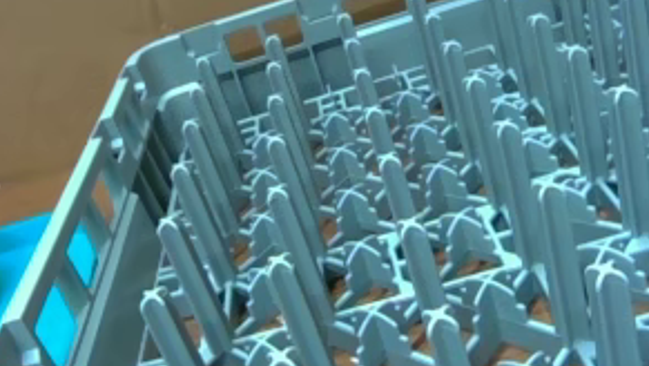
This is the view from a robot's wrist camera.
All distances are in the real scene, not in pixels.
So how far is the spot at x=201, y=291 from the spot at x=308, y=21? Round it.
Approx. 0.28 m
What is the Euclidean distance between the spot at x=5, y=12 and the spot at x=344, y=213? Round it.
Approx. 0.37 m
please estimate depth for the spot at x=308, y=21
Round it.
Approx. 0.56 m
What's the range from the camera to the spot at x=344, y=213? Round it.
Approx. 0.42 m
